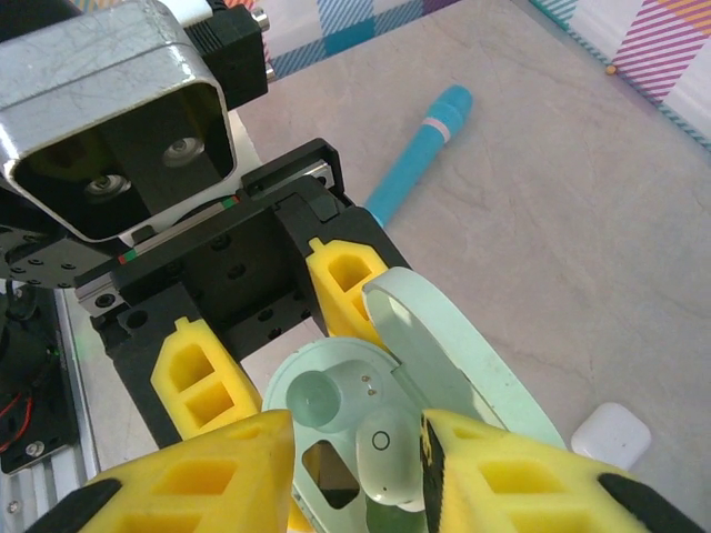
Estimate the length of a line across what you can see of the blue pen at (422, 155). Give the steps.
True size ≈ 3.3 cm
Endpoints: (408, 146), (432, 162)
Size in pixels = √((432 − 408)² + (162 − 146)²) = 29 px
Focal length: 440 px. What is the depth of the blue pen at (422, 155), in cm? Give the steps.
Distance from the camera = focal length × true size ÷ size in pixels = 440 × 3.3 ÷ 29 = 50.1 cm
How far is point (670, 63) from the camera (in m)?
0.507
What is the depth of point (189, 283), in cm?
14.1
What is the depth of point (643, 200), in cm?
47.1
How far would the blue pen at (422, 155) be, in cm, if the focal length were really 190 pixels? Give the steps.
Distance from the camera = focal length × true size ÷ size in pixels = 190 × 3.3 ÷ 29 = 21.6 cm
